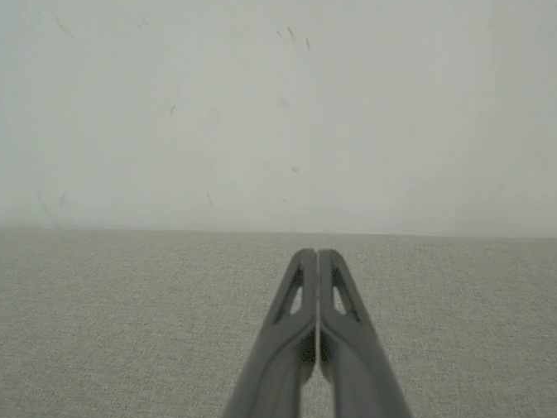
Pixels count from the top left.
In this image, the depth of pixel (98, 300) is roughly 35.8 cm.
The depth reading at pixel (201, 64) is 50.5 cm.
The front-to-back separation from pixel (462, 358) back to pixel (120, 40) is 24.7 cm.
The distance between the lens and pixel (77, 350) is 30.3 cm.
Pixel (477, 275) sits 35.7 cm from the camera.
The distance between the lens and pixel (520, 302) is 31.7 cm.
